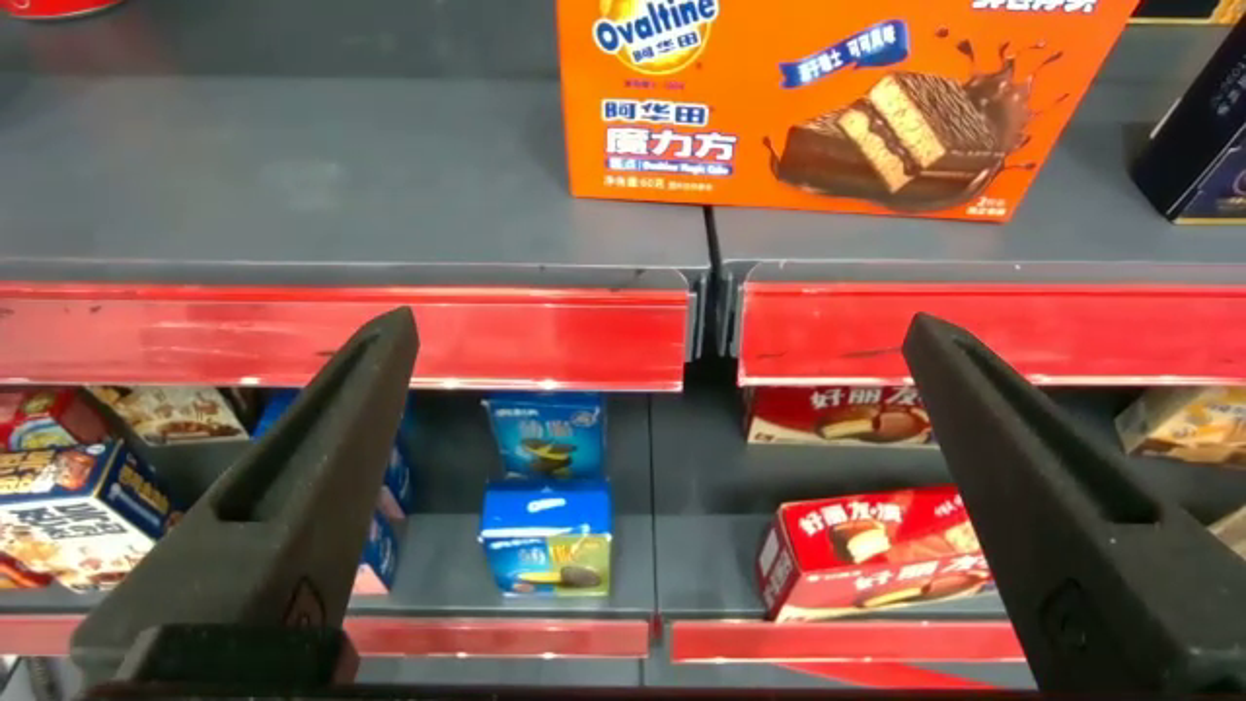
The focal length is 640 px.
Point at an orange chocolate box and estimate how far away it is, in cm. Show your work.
Position in the image: (838, 98)
Edge pixels: (563, 110), (1075, 110)
Size in the image = 1075 − 563 = 512 px
Physical size ≈ 18.2 cm
Distance from the camera = focal length × physical size / size in the image = 640 × 18.2 / 512 = 22.8 cm
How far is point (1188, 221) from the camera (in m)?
0.258
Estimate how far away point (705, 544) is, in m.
0.589
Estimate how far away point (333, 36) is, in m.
0.363
